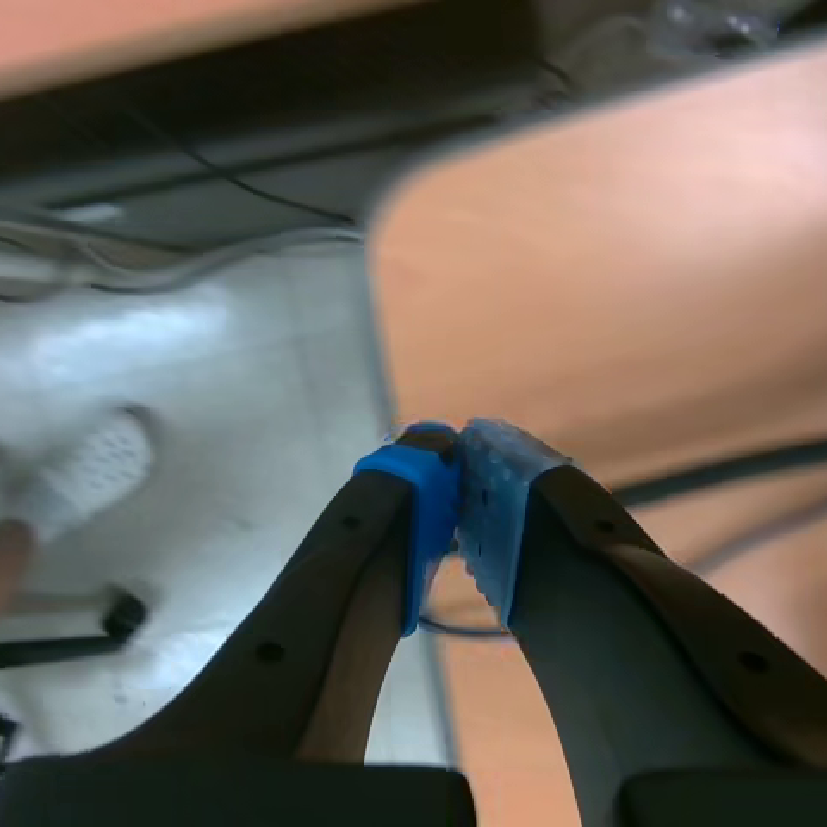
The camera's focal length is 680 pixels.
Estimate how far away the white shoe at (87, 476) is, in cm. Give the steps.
Physical size ≈ 11.6 cm
Endpoints: (67, 450), (110, 505)
Size in pixels = √((110 - 67)² + (505 - 450)²) = 70 px
Depth = focal length × physical size / size in pixels = 680 × 11.6 / 70 = 112.7 cm
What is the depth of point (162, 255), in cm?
109.5
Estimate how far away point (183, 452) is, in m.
1.162
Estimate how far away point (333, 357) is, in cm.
111.7
